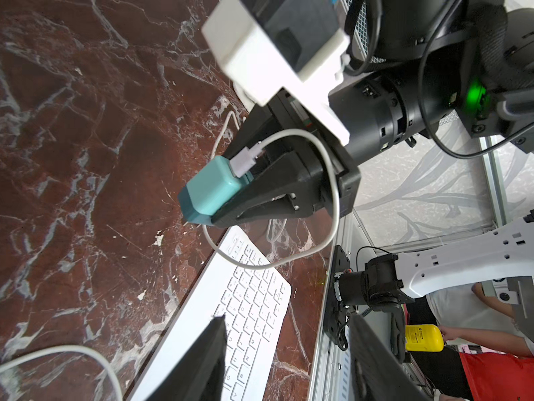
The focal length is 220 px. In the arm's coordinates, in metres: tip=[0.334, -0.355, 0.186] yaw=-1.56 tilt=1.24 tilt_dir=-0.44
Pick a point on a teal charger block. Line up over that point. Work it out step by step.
Teal charger block: pixel (212, 187)
Going straight down, the gripper lands at: (124, 337)
Offset right in the picture ~ -0.019 m (measured in the arm's xy plane; from this camera angle, the point appears right of the landing spot)
Offset up in the picture ~ 0.077 m
Picture right, in the arm's axes = (cos(yaw), sin(yaw)) = (cos(-1.56), sin(-1.56)) = (0.011, -1.000)
Picture up, in the arm's axes = (-sin(yaw), cos(yaw)) = (1.000, 0.011)
Move = offset right * picture right + offset up * picture up = -0.019 * (0.011, -1.000) + 0.077 * (1.000, 0.011) = (0.077, 0.020) m
Target = tip + move = (0.334, -0.355) + (0.077, 0.020) = (0.411, -0.335) m
Distance to move = sqrt(0.077**2 + 0.020**2) = 0.080 m
Lined up to begin with (within 0.02 m)? 0.080 >= 0.02, so no
